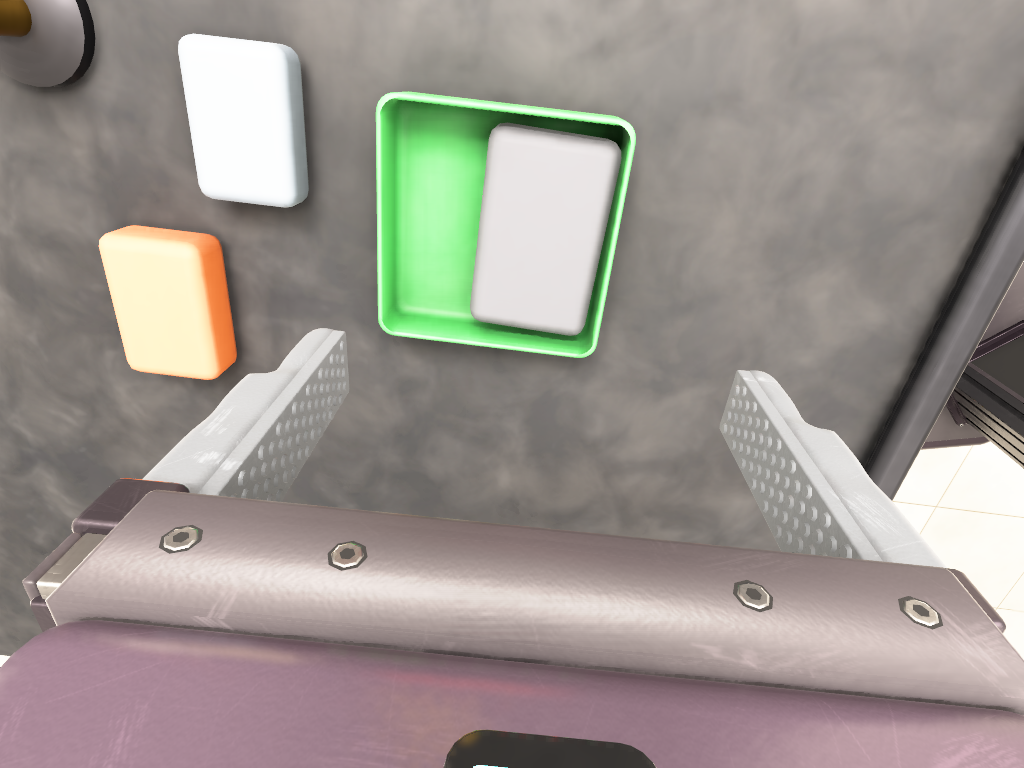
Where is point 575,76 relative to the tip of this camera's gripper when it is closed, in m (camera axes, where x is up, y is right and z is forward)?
(0.161, 0.026, 0.133)

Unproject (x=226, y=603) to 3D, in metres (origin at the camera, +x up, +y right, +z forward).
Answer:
(-0.024, -0.032, 0.062)

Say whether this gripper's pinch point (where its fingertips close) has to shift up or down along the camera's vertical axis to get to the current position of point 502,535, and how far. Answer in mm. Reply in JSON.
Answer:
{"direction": "down", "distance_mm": 21}

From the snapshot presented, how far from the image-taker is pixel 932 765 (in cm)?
5.3

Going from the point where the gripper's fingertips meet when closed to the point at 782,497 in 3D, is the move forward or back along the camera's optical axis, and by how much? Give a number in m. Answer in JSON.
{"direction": "back", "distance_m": 0.038}

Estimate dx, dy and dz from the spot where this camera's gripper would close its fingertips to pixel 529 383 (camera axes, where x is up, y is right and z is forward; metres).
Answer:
(-0.001, 0.005, 0.221)

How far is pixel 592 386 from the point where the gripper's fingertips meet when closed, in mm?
224

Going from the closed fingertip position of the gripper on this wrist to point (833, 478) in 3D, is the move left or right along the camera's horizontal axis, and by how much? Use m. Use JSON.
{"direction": "right", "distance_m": 0.058}

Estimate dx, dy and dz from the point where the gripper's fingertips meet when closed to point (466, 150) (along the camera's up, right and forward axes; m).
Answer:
(0.129, -0.033, 0.151)

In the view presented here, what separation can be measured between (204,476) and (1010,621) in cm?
208.4

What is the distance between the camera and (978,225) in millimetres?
318

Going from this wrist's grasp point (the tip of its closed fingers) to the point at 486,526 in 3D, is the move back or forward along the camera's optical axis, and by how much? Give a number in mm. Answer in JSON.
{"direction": "back", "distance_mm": 87}

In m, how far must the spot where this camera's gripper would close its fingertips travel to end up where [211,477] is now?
0.09

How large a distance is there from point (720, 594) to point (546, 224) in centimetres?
26.1

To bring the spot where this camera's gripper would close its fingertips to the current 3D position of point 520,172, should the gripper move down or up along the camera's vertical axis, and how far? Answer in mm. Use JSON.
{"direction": "up", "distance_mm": 109}

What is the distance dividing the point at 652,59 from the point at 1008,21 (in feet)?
0.56

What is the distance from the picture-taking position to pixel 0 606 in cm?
53.6

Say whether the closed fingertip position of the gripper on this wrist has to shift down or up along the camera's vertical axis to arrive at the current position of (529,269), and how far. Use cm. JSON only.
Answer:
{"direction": "up", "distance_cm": 6.3}

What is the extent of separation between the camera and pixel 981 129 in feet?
0.97

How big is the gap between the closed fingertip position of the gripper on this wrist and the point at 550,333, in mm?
196
